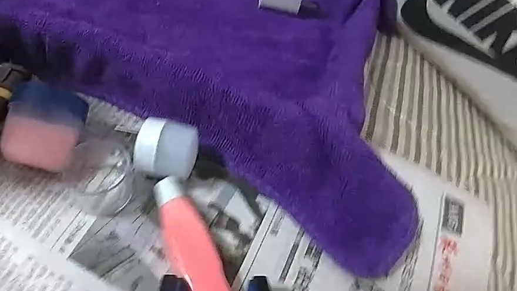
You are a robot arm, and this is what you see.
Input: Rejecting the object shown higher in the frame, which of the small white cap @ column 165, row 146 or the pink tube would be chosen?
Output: the pink tube
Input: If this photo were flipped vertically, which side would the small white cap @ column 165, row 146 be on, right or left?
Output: left
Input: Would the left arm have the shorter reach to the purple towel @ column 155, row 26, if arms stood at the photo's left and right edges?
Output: yes
